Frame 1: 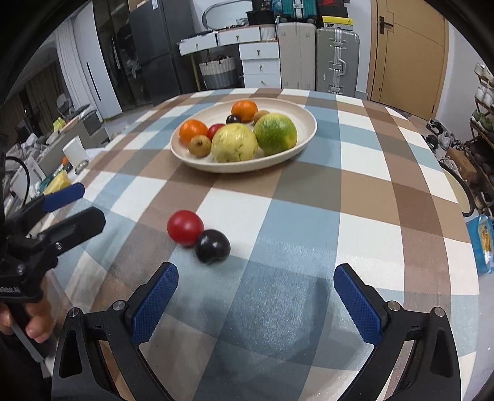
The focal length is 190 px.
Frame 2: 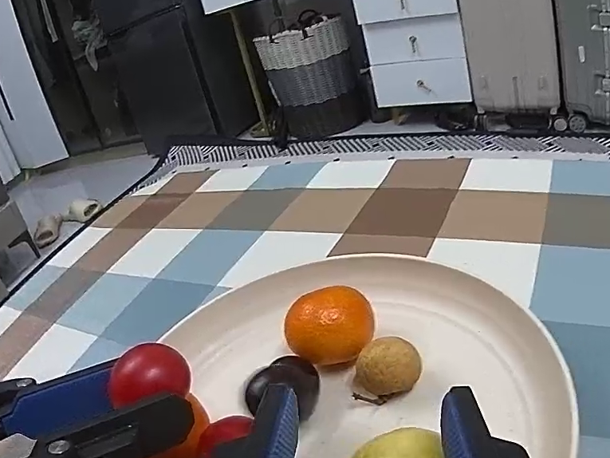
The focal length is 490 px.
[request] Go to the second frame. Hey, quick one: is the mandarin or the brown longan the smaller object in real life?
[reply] the brown longan
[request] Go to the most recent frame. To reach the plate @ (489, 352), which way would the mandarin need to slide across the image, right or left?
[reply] right
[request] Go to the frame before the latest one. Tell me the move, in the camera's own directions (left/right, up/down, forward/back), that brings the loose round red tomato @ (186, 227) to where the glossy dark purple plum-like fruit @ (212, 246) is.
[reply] 26 millimetres to the right / 14 millimetres down / 11 millimetres back
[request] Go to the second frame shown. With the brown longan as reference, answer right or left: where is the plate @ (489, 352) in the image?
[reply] right
